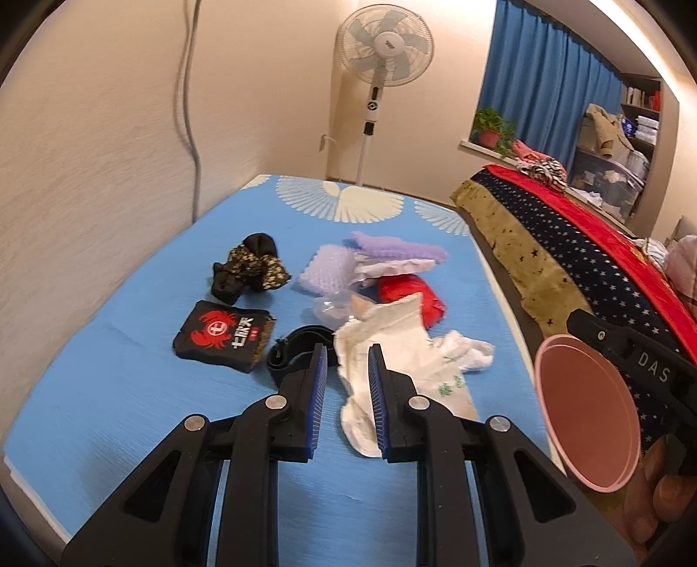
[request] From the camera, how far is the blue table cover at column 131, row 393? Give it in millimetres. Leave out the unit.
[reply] 145
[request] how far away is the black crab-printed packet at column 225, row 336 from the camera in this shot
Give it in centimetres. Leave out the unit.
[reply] 21.1
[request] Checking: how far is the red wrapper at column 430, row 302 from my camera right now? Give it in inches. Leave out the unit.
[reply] 10.2
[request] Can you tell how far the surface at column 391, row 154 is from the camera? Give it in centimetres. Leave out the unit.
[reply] 140.4
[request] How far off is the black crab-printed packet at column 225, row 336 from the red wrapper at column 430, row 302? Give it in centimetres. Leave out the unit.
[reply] 19.5
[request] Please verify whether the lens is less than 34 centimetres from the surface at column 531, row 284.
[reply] No
